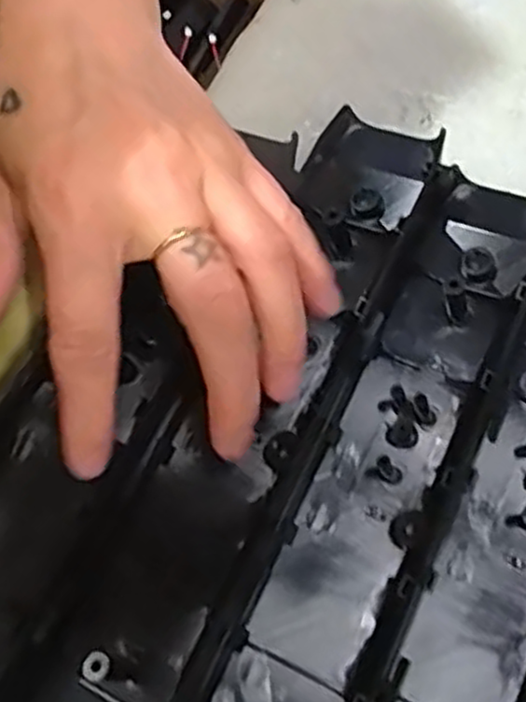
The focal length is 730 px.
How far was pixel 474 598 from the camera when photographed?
0.249 m

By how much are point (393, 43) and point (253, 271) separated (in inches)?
6.85

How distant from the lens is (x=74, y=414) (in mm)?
219

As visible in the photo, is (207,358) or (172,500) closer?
(207,358)

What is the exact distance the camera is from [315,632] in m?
0.250

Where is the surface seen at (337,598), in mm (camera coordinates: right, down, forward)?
(26, 83, 253)

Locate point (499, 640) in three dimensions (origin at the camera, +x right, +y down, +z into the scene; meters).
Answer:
(0.080, 0.097, 0.245)

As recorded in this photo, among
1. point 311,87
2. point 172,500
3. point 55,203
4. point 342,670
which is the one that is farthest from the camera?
point 311,87

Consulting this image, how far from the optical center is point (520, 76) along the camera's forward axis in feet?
1.032

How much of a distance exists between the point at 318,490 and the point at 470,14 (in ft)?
0.756

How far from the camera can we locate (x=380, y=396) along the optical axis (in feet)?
0.880

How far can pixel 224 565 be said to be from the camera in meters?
0.261

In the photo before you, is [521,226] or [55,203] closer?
[55,203]

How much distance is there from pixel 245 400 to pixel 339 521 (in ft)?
0.237

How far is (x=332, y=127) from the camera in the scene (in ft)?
0.996

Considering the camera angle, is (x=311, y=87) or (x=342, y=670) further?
(x=311, y=87)

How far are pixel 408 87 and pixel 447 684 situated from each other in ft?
0.784

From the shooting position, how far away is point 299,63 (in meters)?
0.324

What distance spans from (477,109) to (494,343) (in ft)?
0.364

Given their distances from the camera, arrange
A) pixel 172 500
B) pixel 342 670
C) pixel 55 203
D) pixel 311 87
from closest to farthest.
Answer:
1. pixel 55 203
2. pixel 342 670
3. pixel 172 500
4. pixel 311 87

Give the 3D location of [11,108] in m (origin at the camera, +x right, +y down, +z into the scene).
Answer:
(-0.073, -0.072, 0.221)

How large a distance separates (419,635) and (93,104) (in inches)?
7.81

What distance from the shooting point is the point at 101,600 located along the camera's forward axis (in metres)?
0.265
